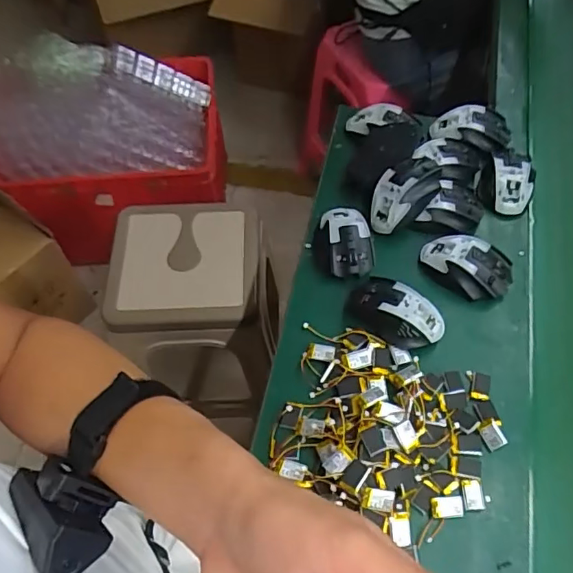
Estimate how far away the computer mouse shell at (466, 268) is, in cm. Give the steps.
Edge pixels: (424, 245), (507, 293)
Actual size ~ 12.2 cm
Size in pixels = sqrt((507 - 424)**2 + (293 - 245)**2) = 96 px
Focal length ~ 520 px
Depth = focal length * actual size / size in pixels = 520 * 12.2 / 96 = 66.1 cm
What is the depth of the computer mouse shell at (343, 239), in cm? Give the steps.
Edge pixels: (343, 207), (343, 280)
Actual size ~ 9.5 cm
Size in pixels = 280 - 207 = 73 px
Depth = focal length * actual size / size in pixels = 520 * 9.5 / 73 = 67.7 cm
